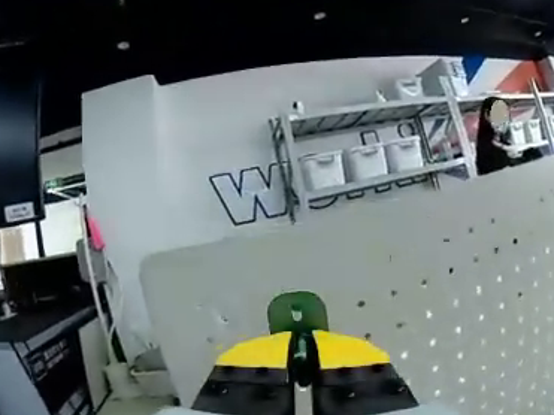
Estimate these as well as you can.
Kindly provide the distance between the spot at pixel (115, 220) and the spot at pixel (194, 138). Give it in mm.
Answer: Approximately 1022 millimeters.
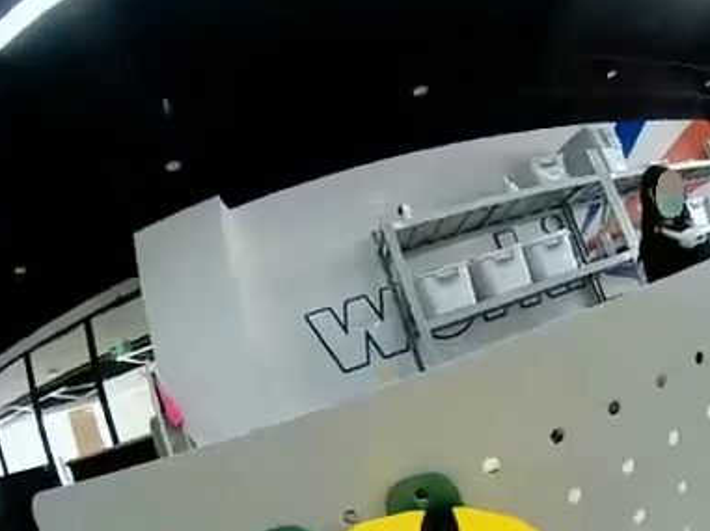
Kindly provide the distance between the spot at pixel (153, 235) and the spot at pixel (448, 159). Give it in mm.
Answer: Approximately 2328 millimeters.
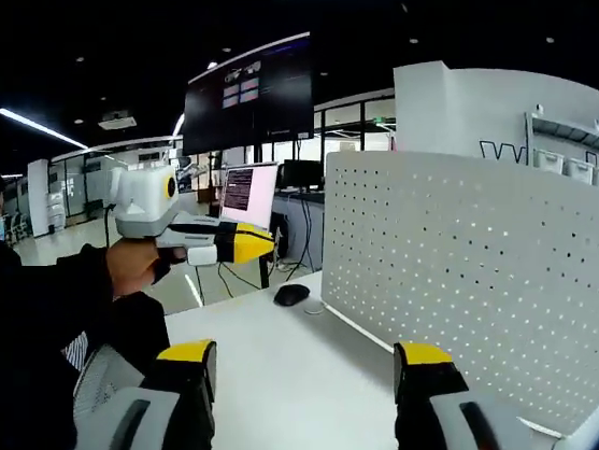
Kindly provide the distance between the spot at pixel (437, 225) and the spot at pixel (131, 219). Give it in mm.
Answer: Approximately 386 millimeters.
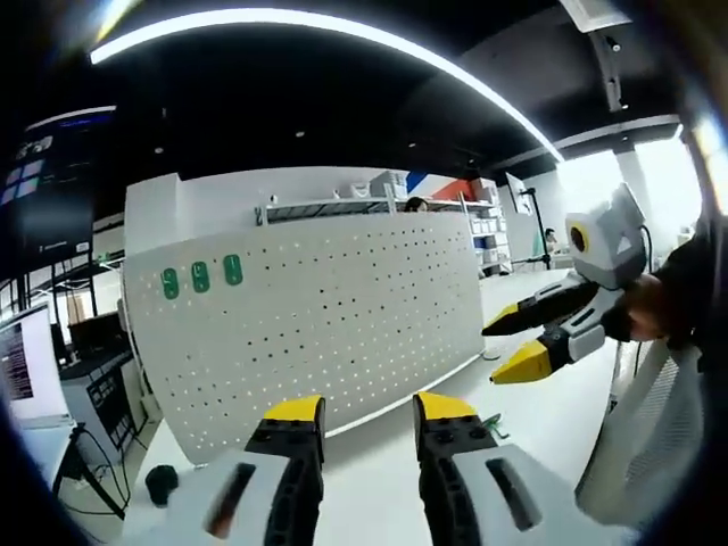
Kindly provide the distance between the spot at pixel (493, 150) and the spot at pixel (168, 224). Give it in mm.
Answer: Approximately 5235 millimeters.
